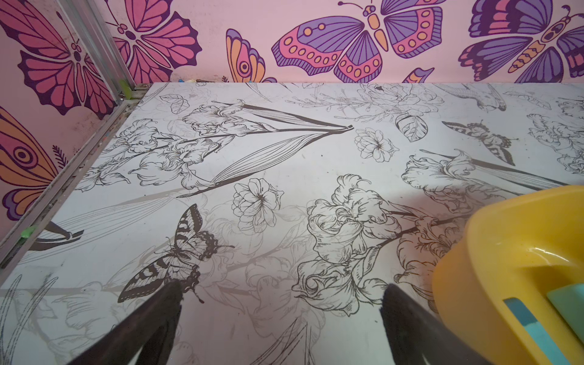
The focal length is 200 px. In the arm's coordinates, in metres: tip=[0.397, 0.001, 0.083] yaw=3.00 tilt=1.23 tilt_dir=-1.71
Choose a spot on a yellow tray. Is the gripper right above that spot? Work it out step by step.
Yellow tray: at (518, 254)
Going straight down, the gripper lands at: (285, 329)
Gap right in the image ≈ 0.207 m
Gap up in the image ≈ 0.051 m
Image right, in the arm's axes = (cos(yaw), sin(yaw)) = (cos(3.00), sin(3.00)) = (-0.990, 0.141)
Image up, in the arm's axes = (-sin(yaw), cos(yaw)) = (-0.141, -0.990)
Move = gap right × image right + gap up × image up = 0.207 × (-0.990, 0.141) + 0.051 × (-0.141, -0.990) = (-0.212, -0.021) m
Target = tip + move = (0.397, 0.001) + (-0.212, -0.021) = (0.185, -0.020) m
Length of the move = √((-0.212)² + (-0.021)²) = 0.213 m
Lined up (within 0.02 m)? 0.213 ≥ 0.02, so no
